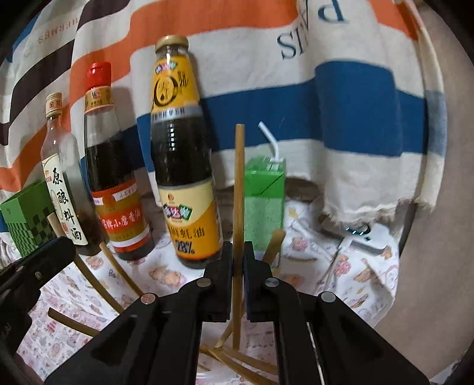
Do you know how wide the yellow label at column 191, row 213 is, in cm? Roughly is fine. 5 cm
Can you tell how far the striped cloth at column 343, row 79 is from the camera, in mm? 84 mm
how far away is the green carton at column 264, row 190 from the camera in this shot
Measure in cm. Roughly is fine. 15 cm
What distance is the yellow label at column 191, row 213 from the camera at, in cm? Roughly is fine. 16 cm
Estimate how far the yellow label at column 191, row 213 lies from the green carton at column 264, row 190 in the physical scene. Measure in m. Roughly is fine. 0.07 m
